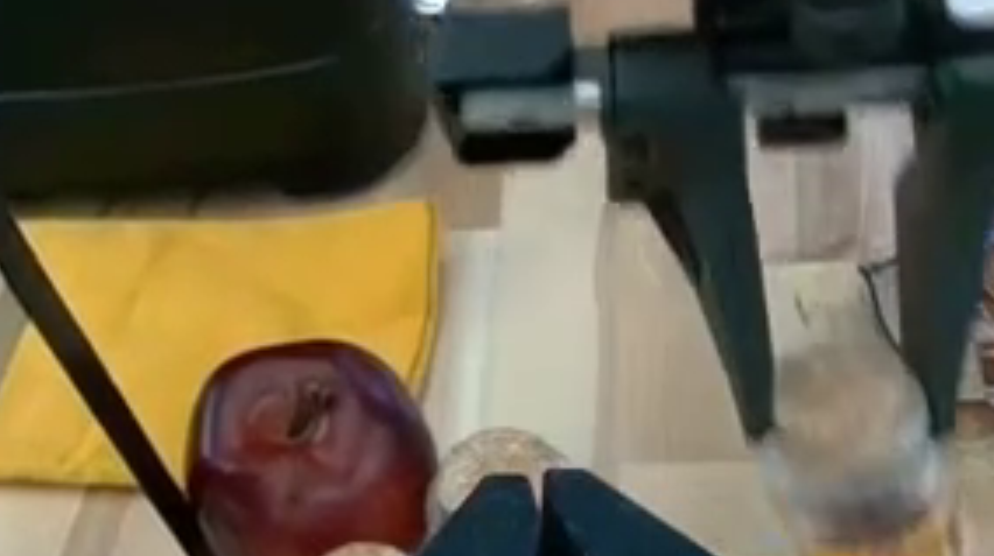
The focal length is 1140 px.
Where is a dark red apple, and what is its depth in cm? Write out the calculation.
Position in the image: (306, 445)
Endpoints: (194, 504), (422, 416)
Size in pixels = √((422 − 194)² + (504 − 416)²) = 244 px
Real size ≈ 6.3 cm
Depth = focal length × real size ÷ size in pixels = 1140 × 6.3 ÷ 244 = 29.4 cm
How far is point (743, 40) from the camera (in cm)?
25.4
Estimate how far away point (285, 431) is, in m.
0.28
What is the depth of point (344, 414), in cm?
29.0
